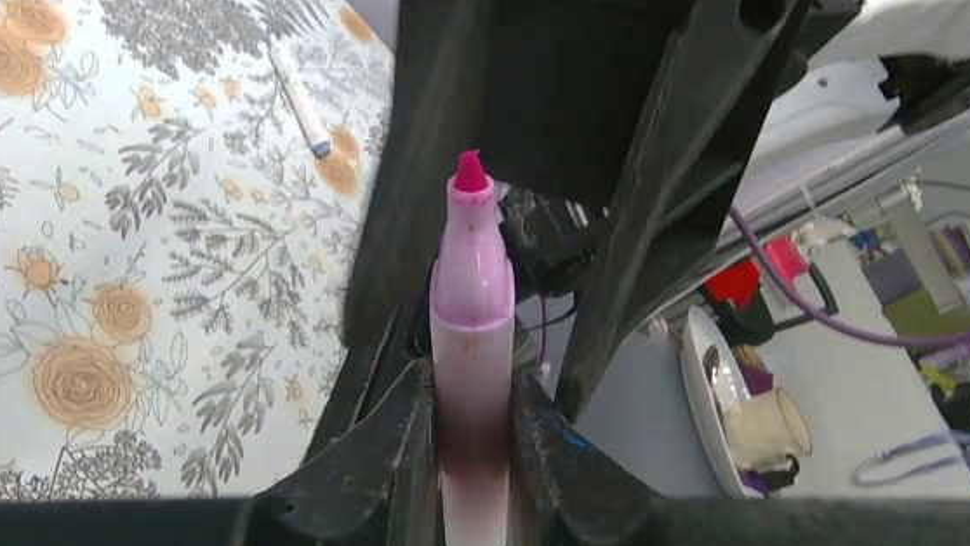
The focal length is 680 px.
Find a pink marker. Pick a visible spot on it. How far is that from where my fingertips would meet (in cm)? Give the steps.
Where the fingertips would meet: pixel (473, 379), depth: about 14.9 cm
Pink marker: pixel (471, 303), depth: about 10.7 cm
Forward = object depth - fingertip depth = 10.7 - 14.9 = -4.2 cm
Right of the fingertips: about 0.0 cm
Down from the fingertips: about -1.7 cm
Straight-line distance = sqrt(forward^2 + right^2 + down^2) = sqrt((-4.2)^2 + 0.0^2 + (-1.7)^2) = 4.5 cm
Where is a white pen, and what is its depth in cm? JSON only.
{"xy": [282, 63], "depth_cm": 50.2}
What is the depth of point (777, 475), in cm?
84.5
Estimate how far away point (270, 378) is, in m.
0.362
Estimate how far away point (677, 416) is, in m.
0.807
